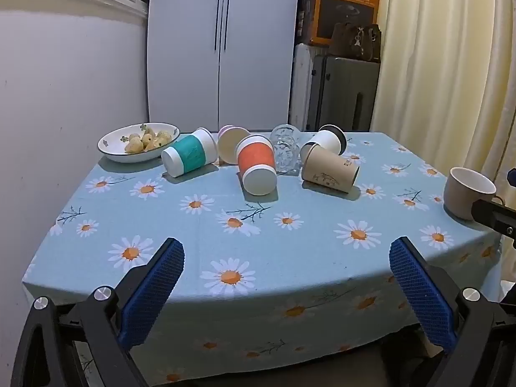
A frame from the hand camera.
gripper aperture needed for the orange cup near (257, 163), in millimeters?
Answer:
62 millimeters.
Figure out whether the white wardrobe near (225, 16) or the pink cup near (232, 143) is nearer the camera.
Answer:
The pink cup.
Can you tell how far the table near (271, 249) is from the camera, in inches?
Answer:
12.2 inches.
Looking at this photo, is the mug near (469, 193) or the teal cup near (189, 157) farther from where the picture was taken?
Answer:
The teal cup.
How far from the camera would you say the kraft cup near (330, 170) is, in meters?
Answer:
0.427 meters.
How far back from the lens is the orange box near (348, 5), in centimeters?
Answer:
131.0 centimeters.
